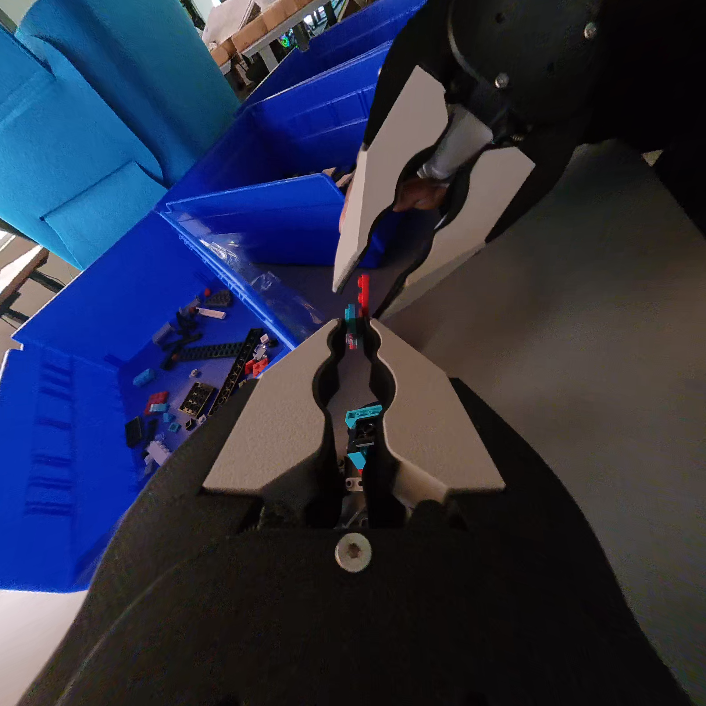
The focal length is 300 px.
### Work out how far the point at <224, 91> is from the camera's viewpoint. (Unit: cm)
I'd say 54.3 centimeters.

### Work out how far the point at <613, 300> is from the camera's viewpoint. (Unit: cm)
I'd say 18.3 centimeters.

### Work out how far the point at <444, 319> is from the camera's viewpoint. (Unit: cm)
I'd say 22.7 centimeters.

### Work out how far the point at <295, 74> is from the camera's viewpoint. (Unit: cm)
I'd say 52.2 centimeters.

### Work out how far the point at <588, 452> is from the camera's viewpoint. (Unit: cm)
I'd say 15.0 centimeters.

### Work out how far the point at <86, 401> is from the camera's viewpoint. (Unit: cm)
I'd say 31.2 centimeters.

